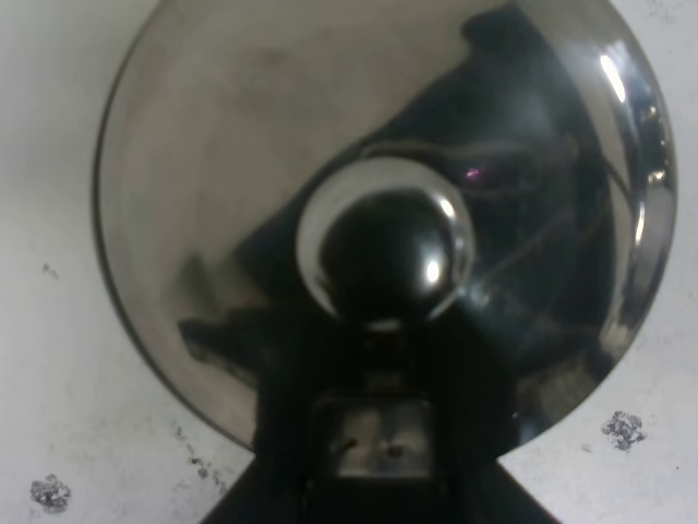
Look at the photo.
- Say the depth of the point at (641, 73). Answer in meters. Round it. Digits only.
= 0.16
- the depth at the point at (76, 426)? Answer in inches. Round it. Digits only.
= 7
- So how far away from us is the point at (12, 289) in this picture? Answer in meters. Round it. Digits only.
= 0.18
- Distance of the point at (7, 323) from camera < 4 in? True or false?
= false
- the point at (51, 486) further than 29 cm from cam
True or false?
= false
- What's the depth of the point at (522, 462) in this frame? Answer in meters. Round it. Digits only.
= 0.18
